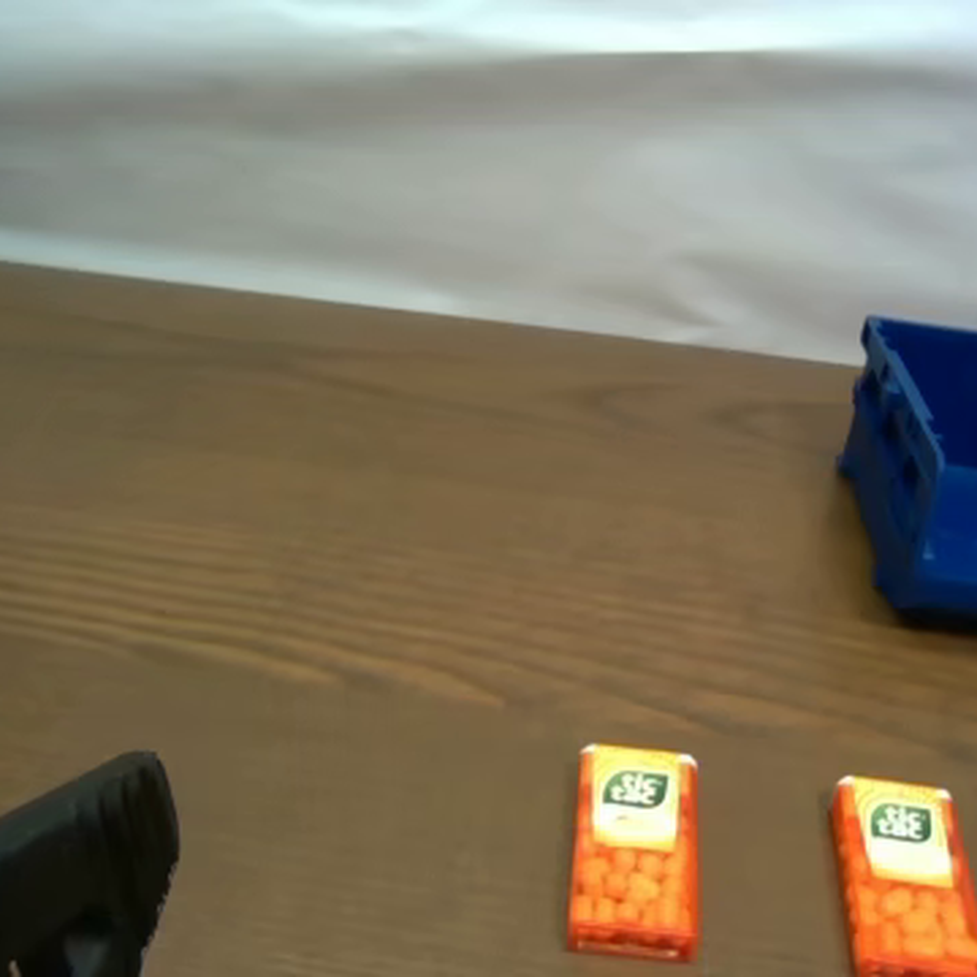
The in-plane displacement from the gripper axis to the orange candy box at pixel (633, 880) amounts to 0.8cm to the right and 14.1cm down.
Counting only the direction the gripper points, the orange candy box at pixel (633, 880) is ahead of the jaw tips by 10.8cm.
